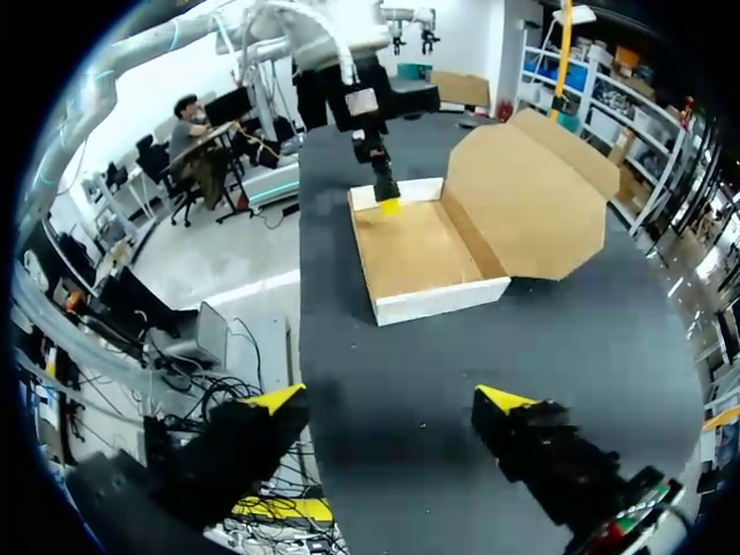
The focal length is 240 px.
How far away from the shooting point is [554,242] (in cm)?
19.6

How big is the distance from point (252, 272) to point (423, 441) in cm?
143.7

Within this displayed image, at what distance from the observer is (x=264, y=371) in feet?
2.877

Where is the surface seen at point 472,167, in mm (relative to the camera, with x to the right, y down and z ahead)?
(120, -181, 290)

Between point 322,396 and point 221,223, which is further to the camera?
point 221,223

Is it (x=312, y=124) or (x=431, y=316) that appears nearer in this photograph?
(x=431, y=316)

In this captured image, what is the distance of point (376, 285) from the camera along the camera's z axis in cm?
28.0

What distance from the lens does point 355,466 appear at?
0.179 m

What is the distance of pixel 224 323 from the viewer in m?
0.964

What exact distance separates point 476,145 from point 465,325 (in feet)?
0.847

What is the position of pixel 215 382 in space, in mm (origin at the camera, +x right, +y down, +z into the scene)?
(-732, 366, 800)

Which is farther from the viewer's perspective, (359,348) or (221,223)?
(221,223)

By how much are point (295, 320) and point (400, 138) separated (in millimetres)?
929

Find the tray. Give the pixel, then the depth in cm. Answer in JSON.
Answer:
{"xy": [417, 249], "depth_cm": 30.7}

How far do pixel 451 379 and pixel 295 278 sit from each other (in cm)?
120.4

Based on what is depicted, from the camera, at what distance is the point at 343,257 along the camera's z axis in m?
0.308

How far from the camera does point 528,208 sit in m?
0.222

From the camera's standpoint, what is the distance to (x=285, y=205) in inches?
65.19
